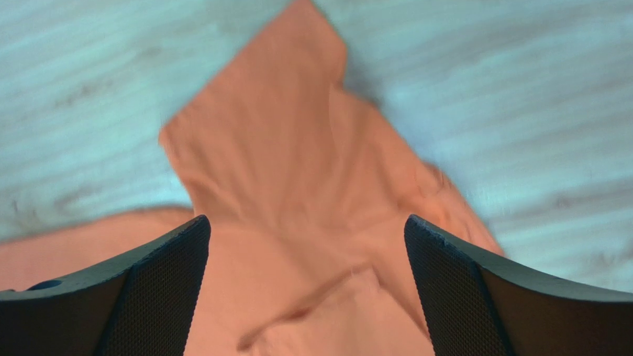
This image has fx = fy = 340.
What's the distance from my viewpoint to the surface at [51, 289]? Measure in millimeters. ~70 mm
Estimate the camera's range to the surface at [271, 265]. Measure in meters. ~0.29 m
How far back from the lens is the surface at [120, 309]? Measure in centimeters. ~8 cm
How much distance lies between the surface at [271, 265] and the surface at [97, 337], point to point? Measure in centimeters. ~22 cm
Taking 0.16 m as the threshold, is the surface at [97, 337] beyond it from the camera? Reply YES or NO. NO
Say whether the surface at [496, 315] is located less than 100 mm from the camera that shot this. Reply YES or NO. YES
